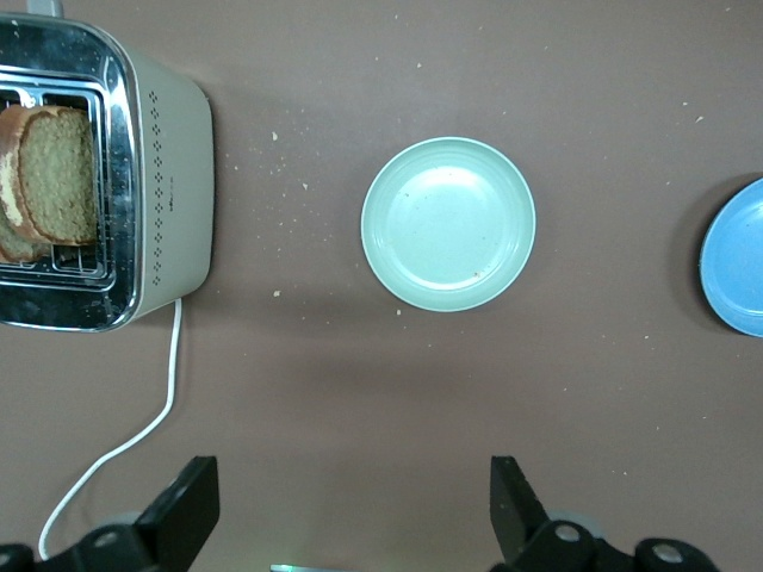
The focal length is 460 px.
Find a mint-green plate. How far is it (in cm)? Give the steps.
Location: (448, 209)
Opposite edges: (361, 224), (534, 224)
Span in the image = 534 - 361 = 173 px
Real span ~ 19.9 cm
Depth = focal length * real span / span in the image = 460 * 19.9 / 173 = 52.9 cm
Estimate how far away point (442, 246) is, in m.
0.552
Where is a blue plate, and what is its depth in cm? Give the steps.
Location: (732, 249)
Opposite edges: (731, 199), (731, 325)
Span in the image = 325 - 199 = 126 px
Real span ~ 15.0 cm
Depth = focal length * real span / span in the image = 460 * 15.0 / 126 = 54.8 cm
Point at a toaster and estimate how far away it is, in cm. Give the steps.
Location: (149, 113)
Opposite edges: (106, 32), (106, 330)
Span in the image = 330 - 32 = 298 px
Real span ~ 23.8 cm
Depth = focal length * real span / span in the image = 460 * 23.8 / 298 = 36.7 cm
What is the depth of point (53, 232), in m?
0.358
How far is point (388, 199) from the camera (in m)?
0.538
